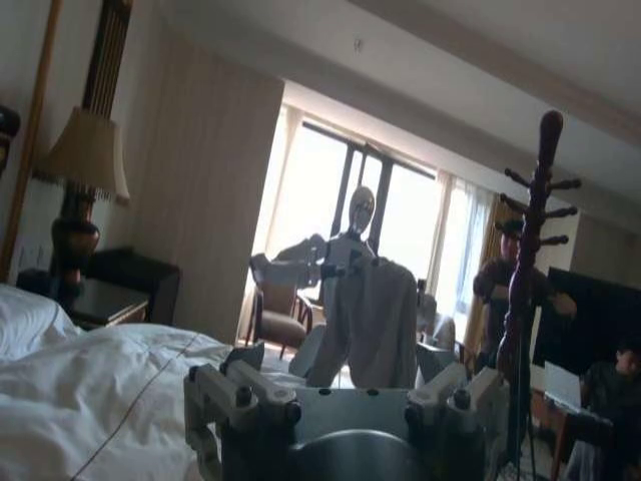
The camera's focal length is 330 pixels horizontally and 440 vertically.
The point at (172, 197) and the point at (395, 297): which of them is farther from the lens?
The point at (172, 197)
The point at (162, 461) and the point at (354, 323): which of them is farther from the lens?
The point at (354, 323)
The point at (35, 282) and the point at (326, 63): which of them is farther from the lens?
The point at (326, 63)
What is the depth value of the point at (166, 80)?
Around 3.17 m
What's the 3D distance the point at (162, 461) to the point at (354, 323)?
Around 0.87 m
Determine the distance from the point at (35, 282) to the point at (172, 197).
Around 1.76 m
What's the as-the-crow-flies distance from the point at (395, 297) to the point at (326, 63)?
Around 2.51 m
